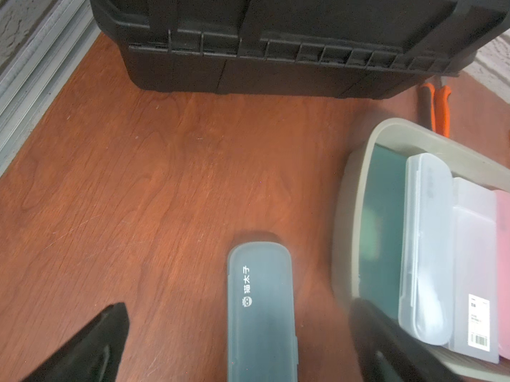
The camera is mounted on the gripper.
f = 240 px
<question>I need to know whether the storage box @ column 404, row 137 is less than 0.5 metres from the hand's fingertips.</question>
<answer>Yes</answer>
